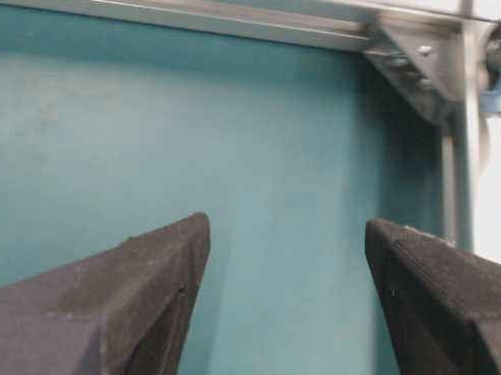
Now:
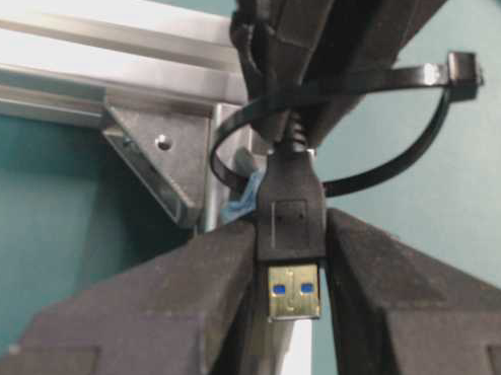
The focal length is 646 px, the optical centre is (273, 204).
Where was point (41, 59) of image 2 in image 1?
out of view
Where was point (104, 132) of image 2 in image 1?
[367, 52]
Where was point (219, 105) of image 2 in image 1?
[466, 22]
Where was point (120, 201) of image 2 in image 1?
[378, 107]
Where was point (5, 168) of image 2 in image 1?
[292, 82]
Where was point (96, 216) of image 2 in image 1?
[362, 118]
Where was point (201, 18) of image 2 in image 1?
out of view
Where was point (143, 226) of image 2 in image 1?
[398, 126]
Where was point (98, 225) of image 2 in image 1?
[364, 125]
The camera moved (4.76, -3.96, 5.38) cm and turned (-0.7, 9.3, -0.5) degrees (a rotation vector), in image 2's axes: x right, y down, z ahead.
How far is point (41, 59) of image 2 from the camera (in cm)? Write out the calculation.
In image 1: out of view, so can't triangulate
Estimated depth ≈ 17.4 cm
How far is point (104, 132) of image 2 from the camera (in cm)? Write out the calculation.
In image 1: (367, 52)
Lens distortion: small
Without the rotation = (367, 52) rotated by (0.7, -9.3, 0.5) degrees = (263, 46)
Disparity in x = 263 − 104 = 159 px
Pixels from centre = 263 − 273 = -10 px
Depth = (focal length × move right − pixels from centre × move ahead) / disparity = (646 × 4.76 − (-10) × 5.38) / 159 = (3074.96 − (-53.8)) / 159 = 3128.76 / 159 = 19.7 cm
